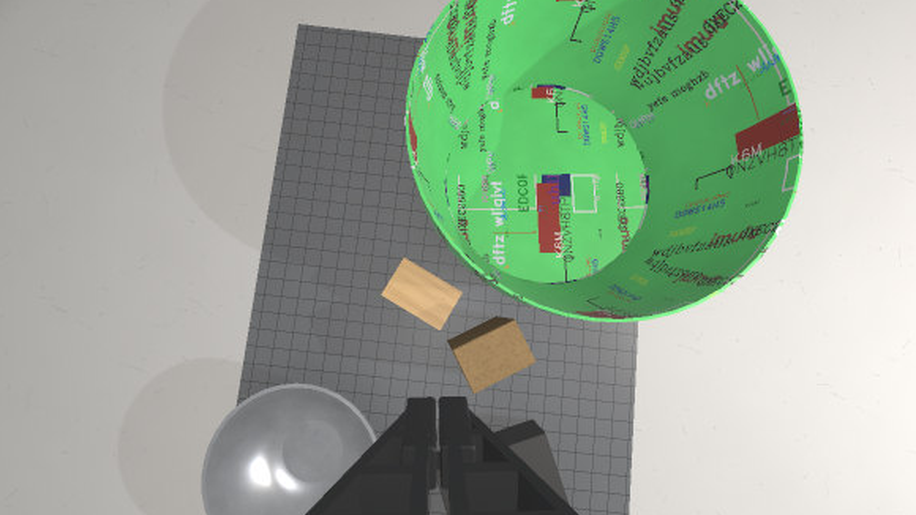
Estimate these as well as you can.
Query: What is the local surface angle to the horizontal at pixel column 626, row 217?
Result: 0°
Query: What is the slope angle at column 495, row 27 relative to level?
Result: 79°
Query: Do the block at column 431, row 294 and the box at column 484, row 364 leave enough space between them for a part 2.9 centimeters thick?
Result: no
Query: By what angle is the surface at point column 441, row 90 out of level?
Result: 76°
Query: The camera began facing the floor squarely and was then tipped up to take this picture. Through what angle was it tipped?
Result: 8°
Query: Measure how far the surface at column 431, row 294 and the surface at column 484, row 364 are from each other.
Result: 7.1 centimeters
